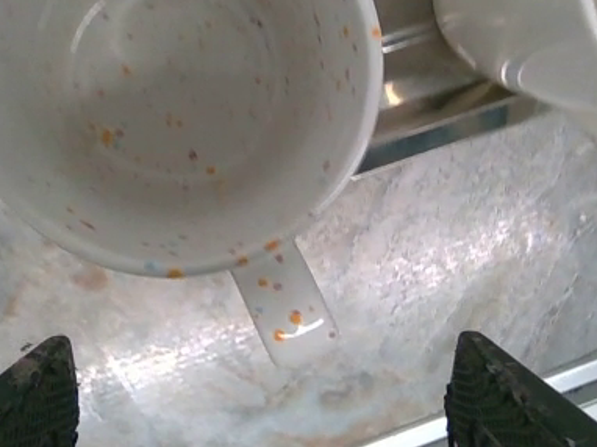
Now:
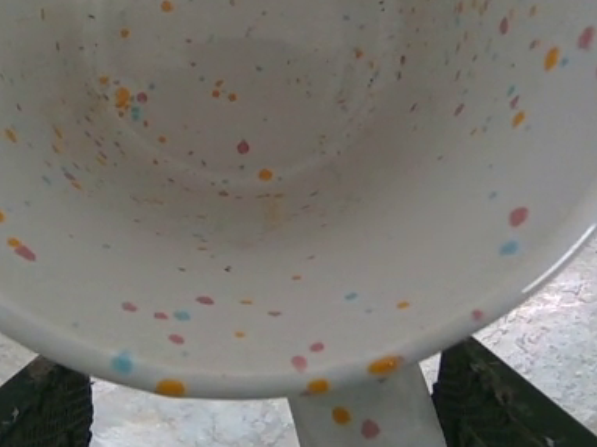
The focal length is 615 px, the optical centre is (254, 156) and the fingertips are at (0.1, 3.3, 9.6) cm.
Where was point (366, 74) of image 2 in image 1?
[265, 93]
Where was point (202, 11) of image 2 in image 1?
[150, 69]
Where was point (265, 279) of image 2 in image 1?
[215, 226]
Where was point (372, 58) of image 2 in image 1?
[267, 82]
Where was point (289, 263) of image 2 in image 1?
[229, 217]
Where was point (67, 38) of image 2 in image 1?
[64, 103]
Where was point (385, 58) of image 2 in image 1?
[276, 81]
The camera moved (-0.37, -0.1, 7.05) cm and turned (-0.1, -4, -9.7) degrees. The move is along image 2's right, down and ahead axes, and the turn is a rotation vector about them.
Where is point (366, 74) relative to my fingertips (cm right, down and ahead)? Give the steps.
Same point in image 1: (265, 93)
Lens distortion: small
Without the rotation = (265, 93) rotated by (0.1, 4, 9.7) degrees = (318, 98)
Parallax in x = 318 − 366 = -48 px
Pixels from centre = 318 − 254 = 64 px
Depth = (focal length × move right − pixels from centre × move ahead) ÷ parallax = (615 × (-0.37) − 64 × 7.05) ÷ (-48) = (-227.55 − 451.2) ÷ (-48) = -678.75 ÷ (-48) = 14.1 cm
Right of the camera = (x − centre x) × depth ÷ focal length = (366 − 254) × 14.1 ÷ 615 = 2.6 cm
Down from the camera = (y − centre y) × depth ÷ focal length = (74 − 156) × 14.1 ÷ 615 = -1.9 cm
From the fingertips = (right, down, depth) − fingertips = (2.6, -1.9, 14.1) − (0.1, 3.3, 9.6) = (2.5, -5.2, 4.5) cm
Would the fingertips close on that exact spot? no
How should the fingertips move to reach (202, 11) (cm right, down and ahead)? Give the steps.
Same point in image 1: (150, 69)
Lens distortion: small
Without the rotation = (150, 69) rotated by (0.1, 4, 9.7) degrees = (210, 56)
Parallax in y = 56 − 11 = 45 px
Pixels from centre = 56 − 156 = -100 px
Depth = (focal length × move down − pixels from centre × move ahead) ÷ parallax = (615 × (-0.1) − (-100) × 7.05) ÷ 45 = (-61.5 − (-705)) ÷ 45 = 643.5 ÷ 45 = 14.3 cm
Right of the camera = (x − centre x) × depth ÷ focal length = (202 − 254) × 14.3 ÷ 615 = -1.2 cm
Down from the camera = (y − centre y) × depth ÷ focal length = (11 − 156) × 14.3 ÷ 615 = -3.4 cm
From the fingertips = (right, down, depth) − fingertips = (-1.2, -3.4, 14.3) − (0.1, 3.3, 9.6) = (-1.3, -6.7, 4.7) cm
Would the fingertips close on that exact spot? no
